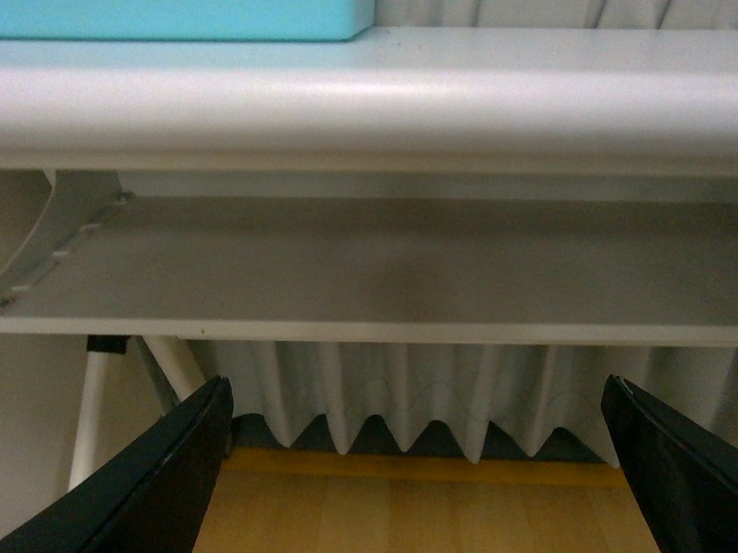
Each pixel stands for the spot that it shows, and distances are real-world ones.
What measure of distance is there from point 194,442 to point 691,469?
84 mm

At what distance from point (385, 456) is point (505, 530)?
0.24 m

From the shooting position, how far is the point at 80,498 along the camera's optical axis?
6.5 centimetres

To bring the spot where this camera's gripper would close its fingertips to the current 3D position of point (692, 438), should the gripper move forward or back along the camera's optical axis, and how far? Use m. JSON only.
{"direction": "back", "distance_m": 0.024}

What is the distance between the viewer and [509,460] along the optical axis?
34.04 inches

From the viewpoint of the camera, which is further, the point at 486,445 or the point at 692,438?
the point at 486,445

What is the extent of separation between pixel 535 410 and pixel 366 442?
1.058 feet

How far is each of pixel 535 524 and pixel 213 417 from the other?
0.83 meters

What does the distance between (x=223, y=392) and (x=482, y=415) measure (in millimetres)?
773

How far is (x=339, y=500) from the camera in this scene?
804mm

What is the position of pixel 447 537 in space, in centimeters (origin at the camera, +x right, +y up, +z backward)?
(13.0, -41.7, -74.8)

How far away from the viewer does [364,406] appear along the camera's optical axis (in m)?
0.84

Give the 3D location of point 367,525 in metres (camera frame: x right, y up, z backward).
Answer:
(-0.002, -0.408, -0.769)

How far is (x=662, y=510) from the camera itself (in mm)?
81

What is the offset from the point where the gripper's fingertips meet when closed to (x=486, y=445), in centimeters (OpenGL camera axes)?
(21.7, -29.1, -78.1)

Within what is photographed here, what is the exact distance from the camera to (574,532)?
74.8 centimetres

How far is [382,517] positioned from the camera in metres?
0.78

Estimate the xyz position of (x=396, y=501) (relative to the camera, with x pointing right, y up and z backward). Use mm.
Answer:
(48, -382, -801)

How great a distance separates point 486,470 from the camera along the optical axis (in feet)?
2.77

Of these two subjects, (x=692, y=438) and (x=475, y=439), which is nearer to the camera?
(x=692, y=438)

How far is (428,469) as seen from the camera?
33.44 inches

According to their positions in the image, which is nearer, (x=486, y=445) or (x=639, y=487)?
(x=639, y=487)

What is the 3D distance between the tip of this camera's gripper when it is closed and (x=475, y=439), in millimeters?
795
